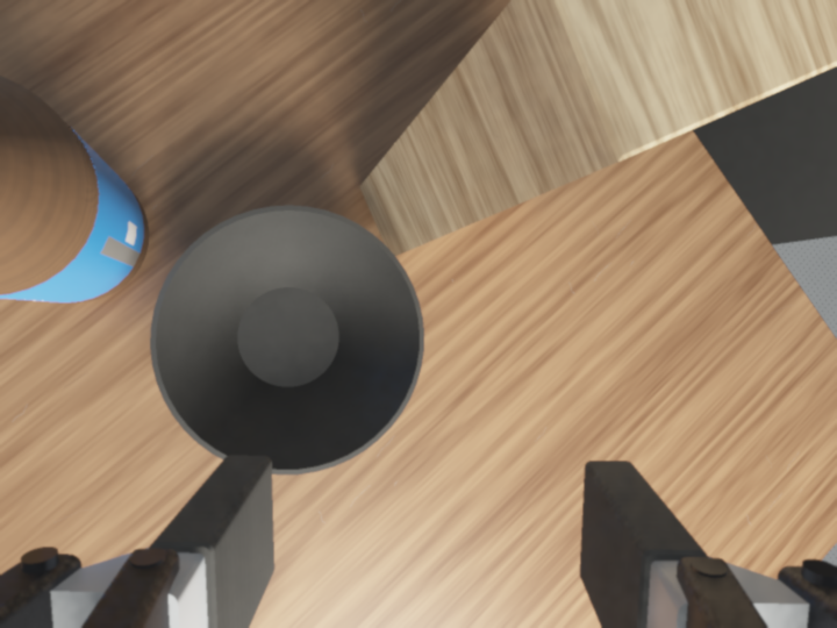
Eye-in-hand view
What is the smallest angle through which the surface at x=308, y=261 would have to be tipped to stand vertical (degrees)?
38 degrees.
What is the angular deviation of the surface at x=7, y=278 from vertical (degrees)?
28 degrees.
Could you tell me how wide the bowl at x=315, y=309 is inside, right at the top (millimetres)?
103 mm.
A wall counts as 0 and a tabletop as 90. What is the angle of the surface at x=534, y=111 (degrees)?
0 degrees.
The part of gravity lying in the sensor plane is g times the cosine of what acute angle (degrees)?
76 degrees.
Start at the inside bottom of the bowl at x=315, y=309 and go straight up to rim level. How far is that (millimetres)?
40 mm.
